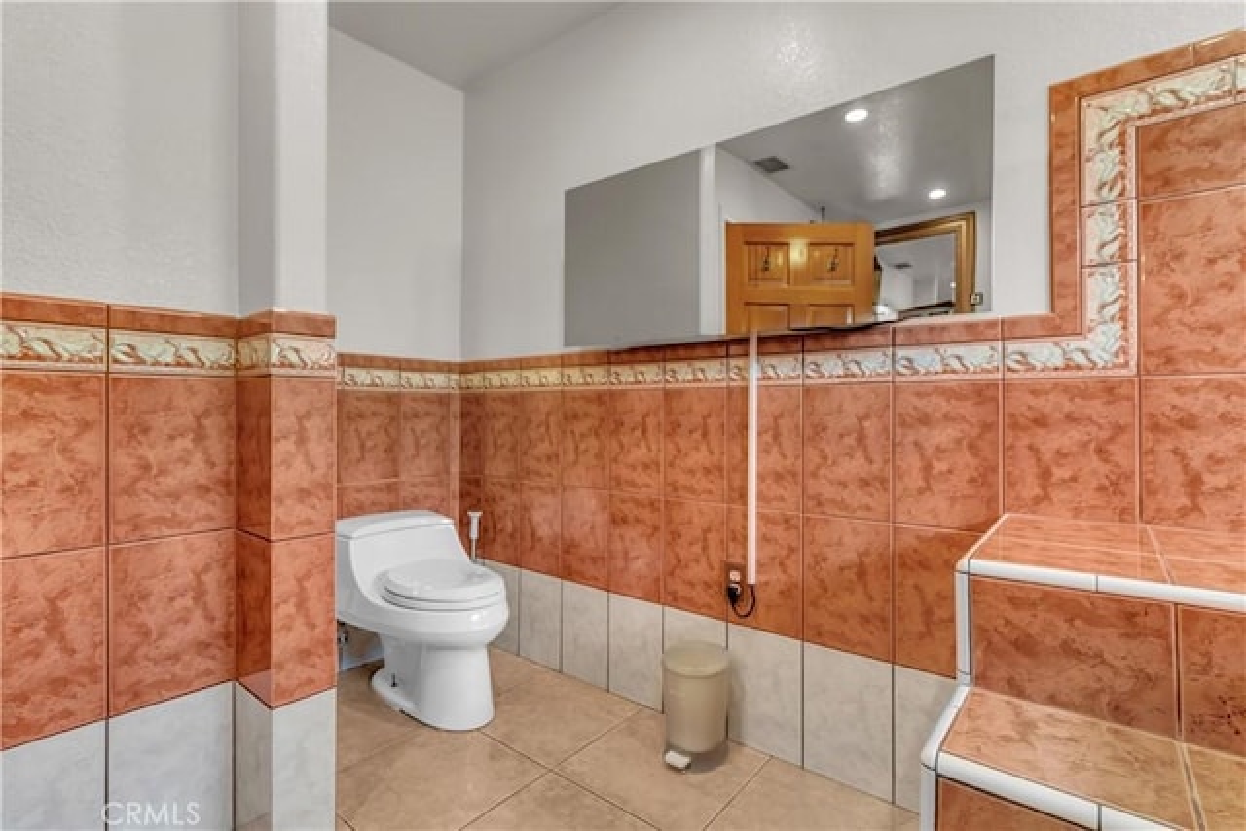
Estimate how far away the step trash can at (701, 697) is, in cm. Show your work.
Opposite edges: (685, 640), (685, 769)
True span ≈ 38.3 cm
Span in pixels = 769 - 640 = 129 px
Focal length ≈ 580 px
Distance = focal length * true span / span in pixels = 580 * 38.3 / 129 = 172.2 cm
